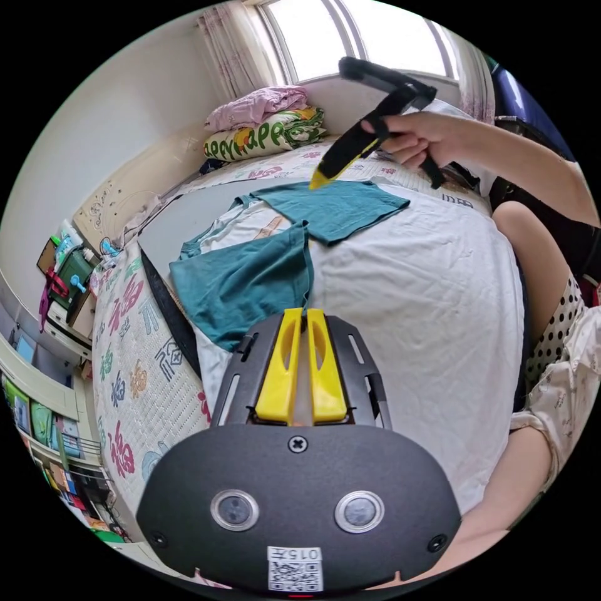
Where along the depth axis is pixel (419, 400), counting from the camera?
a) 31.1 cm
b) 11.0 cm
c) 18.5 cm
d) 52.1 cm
c
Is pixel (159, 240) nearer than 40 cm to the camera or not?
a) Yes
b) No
b
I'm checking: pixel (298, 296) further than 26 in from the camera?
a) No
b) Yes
a
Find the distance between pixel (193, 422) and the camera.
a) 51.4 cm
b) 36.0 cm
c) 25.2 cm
c
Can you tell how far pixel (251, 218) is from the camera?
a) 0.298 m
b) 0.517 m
b
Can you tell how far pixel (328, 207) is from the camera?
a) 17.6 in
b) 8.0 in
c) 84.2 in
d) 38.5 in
a
